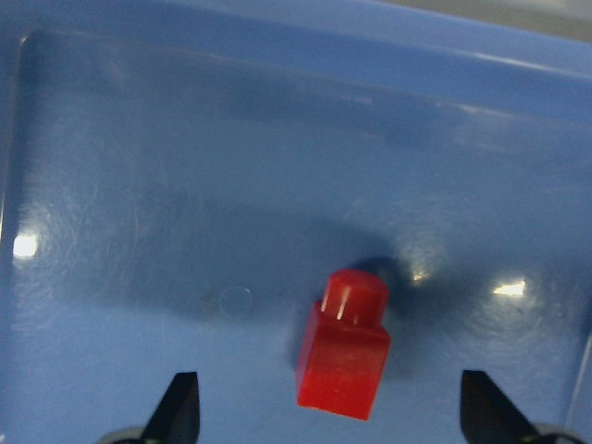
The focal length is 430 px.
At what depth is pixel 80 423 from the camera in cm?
20.6

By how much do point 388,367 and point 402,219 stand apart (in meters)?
0.073

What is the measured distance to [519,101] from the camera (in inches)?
7.57

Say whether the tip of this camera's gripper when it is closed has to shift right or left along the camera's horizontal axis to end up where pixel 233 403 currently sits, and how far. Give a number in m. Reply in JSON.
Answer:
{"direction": "left", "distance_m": 0.044}

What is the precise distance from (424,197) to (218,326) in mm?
114

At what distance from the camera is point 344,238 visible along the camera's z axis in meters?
0.201

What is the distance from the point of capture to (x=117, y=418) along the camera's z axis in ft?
0.678

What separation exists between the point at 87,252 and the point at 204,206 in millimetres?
58

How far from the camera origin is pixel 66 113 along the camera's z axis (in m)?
0.190

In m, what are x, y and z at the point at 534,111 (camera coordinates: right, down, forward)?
(0.107, -0.050, 0.196)

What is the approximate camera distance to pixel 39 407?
20.5 centimetres

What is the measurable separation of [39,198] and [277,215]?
108 mm

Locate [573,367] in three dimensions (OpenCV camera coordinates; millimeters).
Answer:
(136, 73, 212)

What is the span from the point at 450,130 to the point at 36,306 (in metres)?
0.209

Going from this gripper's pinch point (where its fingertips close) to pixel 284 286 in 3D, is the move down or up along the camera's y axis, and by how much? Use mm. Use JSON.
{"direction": "up", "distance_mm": 28}

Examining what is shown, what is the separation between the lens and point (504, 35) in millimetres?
169

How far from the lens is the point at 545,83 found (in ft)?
0.601

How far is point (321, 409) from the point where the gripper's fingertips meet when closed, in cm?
2.7

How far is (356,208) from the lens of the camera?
20.0cm

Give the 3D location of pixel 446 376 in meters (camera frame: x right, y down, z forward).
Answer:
(0.072, 0.076, 0.210)

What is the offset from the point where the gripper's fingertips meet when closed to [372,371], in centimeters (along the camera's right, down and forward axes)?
(1.8, 0.3, 1.6)

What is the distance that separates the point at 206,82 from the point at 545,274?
183 mm
